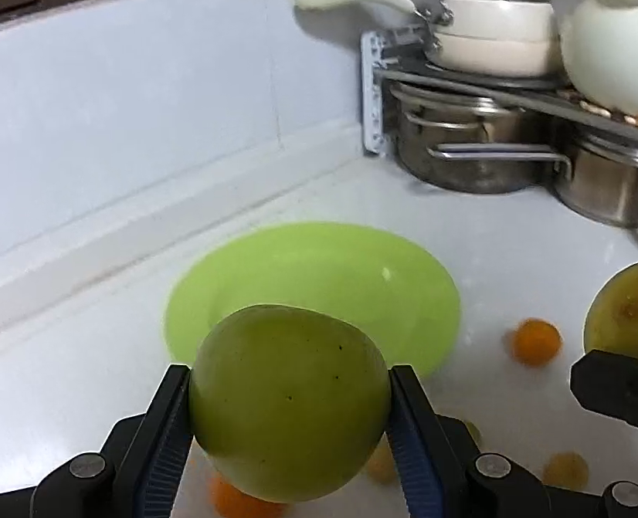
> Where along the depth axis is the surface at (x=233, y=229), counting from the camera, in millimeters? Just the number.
484
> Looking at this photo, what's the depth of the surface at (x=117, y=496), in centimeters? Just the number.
6.7
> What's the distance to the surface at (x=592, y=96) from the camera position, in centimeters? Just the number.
38.2
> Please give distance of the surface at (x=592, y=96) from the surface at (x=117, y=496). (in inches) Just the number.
18.7
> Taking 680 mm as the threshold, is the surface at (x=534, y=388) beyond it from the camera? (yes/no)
no
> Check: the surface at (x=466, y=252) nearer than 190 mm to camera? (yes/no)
no
